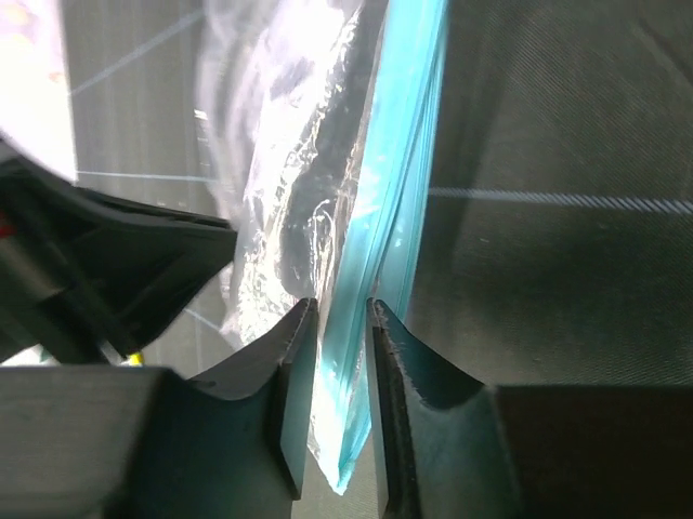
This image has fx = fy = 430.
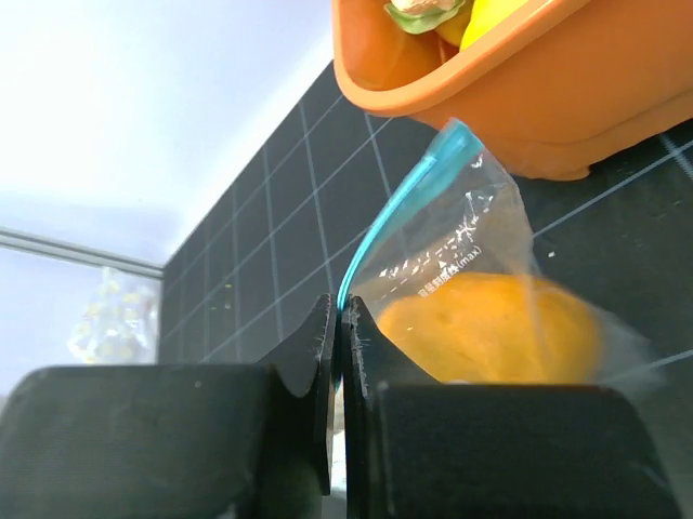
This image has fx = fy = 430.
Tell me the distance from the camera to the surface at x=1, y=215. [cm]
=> 78.1 cm
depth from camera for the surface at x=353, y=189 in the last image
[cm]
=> 48.8 cm
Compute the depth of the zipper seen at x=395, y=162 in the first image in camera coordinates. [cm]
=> 14.2 cm
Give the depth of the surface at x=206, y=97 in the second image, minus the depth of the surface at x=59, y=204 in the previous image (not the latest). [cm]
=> 49.3 cm
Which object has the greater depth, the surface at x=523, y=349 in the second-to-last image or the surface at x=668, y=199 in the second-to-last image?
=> The surface at x=523, y=349 in the second-to-last image
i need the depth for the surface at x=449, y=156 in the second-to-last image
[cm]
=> 14.8 cm
